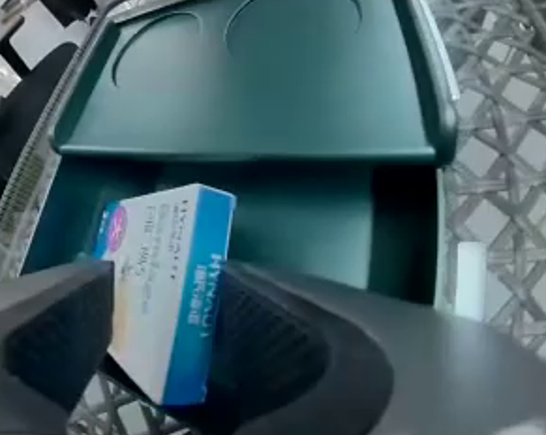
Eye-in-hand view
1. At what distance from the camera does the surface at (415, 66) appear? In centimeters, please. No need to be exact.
That's 12 centimeters.
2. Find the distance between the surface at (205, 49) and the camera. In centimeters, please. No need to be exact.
I'd estimate 16 centimeters.
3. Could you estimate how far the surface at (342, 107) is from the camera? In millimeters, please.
Looks like 131 millimeters.
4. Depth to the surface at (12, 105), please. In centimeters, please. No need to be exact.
About 66 centimeters.
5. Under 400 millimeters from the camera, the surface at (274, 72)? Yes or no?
Yes.
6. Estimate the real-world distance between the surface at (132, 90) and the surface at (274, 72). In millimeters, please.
Around 105 millimeters, point to point.
